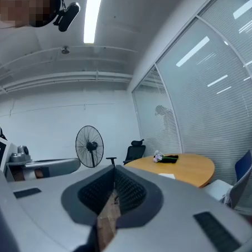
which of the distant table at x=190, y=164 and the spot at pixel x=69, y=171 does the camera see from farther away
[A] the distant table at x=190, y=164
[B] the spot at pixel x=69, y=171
A
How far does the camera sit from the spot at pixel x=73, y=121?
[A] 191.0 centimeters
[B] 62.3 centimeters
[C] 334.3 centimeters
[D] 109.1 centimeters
A
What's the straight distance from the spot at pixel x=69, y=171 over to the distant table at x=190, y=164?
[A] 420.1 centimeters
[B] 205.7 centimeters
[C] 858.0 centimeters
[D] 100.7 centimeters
D
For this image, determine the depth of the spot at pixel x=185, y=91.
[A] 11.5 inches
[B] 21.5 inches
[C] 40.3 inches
C
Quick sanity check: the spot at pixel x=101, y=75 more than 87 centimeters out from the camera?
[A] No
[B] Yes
B
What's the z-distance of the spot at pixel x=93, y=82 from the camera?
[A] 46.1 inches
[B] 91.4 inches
B
